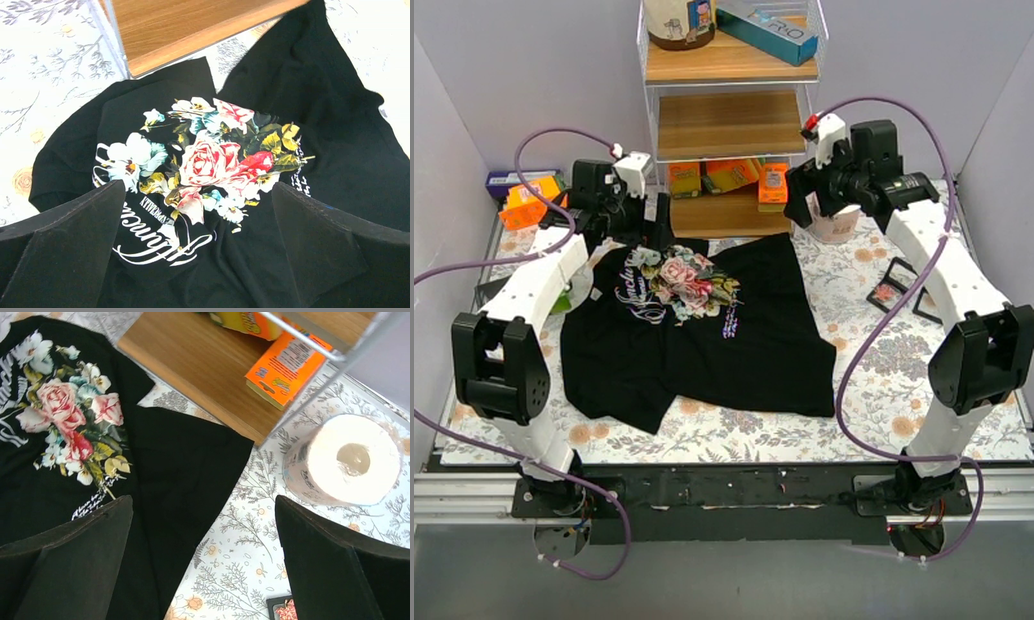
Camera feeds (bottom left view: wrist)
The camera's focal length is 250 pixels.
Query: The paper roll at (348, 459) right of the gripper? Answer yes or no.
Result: yes
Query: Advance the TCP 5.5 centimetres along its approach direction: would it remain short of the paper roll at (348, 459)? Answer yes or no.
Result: yes
